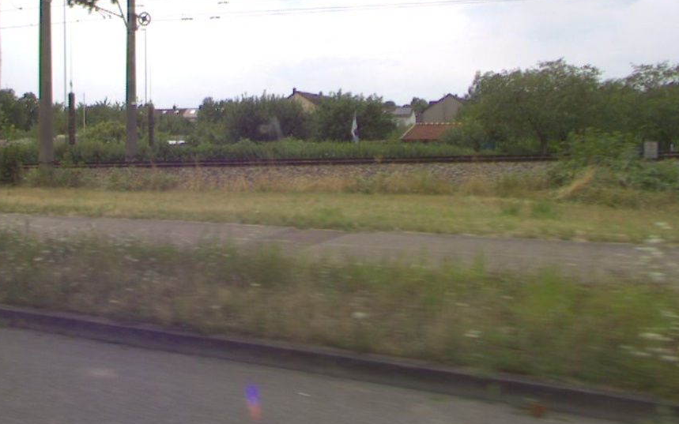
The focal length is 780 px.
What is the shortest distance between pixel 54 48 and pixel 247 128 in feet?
73.4

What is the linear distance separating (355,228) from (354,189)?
30.3 ft

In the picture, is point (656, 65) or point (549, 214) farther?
point (656, 65)

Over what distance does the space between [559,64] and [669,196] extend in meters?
25.9

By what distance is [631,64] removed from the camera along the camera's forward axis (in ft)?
145

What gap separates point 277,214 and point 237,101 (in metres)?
32.6

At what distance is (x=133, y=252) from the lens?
28.9 ft

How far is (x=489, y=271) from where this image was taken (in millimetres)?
7819

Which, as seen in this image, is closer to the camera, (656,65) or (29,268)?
(29,268)

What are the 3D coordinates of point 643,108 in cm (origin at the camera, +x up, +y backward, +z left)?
(511, -4203, -1499)

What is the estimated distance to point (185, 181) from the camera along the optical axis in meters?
22.8

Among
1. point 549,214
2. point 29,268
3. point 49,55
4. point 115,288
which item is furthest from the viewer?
point 49,55

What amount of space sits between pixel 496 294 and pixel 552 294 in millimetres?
943

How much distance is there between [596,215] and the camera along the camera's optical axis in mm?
17107

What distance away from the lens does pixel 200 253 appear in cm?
853

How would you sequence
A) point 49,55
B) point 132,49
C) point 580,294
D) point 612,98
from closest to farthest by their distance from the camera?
point 580,294 → point 49,55 → point 132,49 → point 612,98

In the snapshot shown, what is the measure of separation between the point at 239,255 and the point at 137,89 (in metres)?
25.2

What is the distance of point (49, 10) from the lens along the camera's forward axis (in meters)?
23.1

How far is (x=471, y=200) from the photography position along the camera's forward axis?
2006 centimetres

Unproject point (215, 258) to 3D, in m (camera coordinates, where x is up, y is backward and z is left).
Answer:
(-0.46, -7.74, 1.25)

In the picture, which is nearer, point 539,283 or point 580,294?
point 580,294

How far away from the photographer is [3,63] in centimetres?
873

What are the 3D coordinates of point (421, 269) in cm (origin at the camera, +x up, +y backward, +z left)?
(-51, -759, -73)
